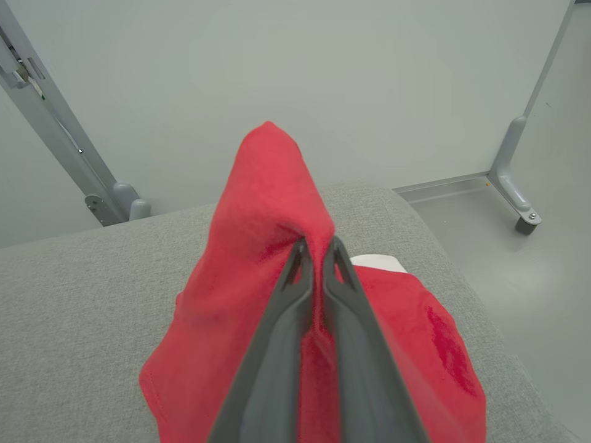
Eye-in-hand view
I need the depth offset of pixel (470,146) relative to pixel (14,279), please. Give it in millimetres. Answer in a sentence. The camera's distance to pixel (470,146) is greater than its distance to pixel (14,279) by 417 mm.
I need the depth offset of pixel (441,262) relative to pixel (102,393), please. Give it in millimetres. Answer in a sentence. The camera's distance to pixel (441,262) is greater than its distance to pixel (102,393) by 72 mm.
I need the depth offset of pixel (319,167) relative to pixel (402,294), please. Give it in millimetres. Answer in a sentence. The camera's distance to pixel (319,167) is greater than its distance to pixel (402,294) by 480 mm.
